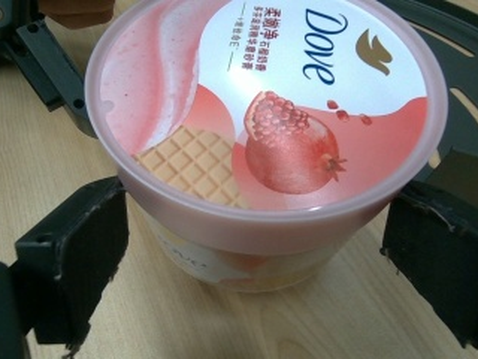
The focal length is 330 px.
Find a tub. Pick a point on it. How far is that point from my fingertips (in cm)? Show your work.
Where the fingertips would meet: pixel (248, 204), depth: about 11.2 cm
Tub: pixel (266, 127), depth: about 7.1 cm
Forward = object depth - fingertip depth = 7.1 - 11.2 = -4.1 cm
Right of the fingertips: about 0.1 cm
Down from the fingertips: about -2.0 cm
Distance = sqrt(forward^2 + right^2 + down^2) = sqrt((-4.1)^2 + 0.1^2 + (-2.0)^2) = 4.6 cm
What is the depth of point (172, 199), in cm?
6.2
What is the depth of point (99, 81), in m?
0.078
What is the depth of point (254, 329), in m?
0.142
